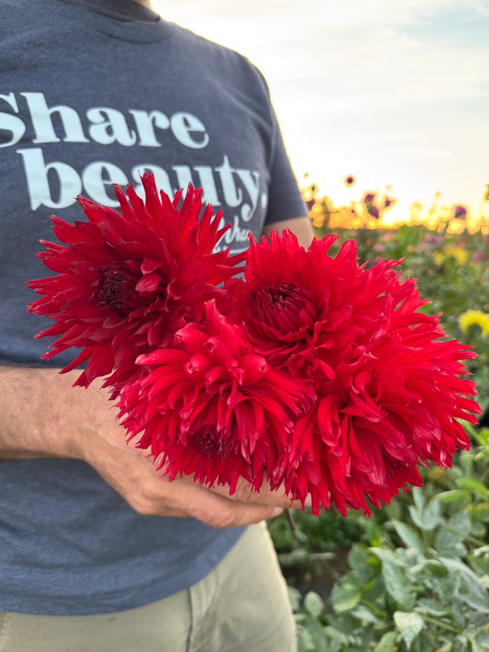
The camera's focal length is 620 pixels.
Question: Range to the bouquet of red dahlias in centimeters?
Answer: 47.4

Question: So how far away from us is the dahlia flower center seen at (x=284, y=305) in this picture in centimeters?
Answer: 47.8

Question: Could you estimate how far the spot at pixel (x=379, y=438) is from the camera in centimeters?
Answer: 48.8

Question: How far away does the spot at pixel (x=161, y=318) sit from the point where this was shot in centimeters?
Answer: 46.8

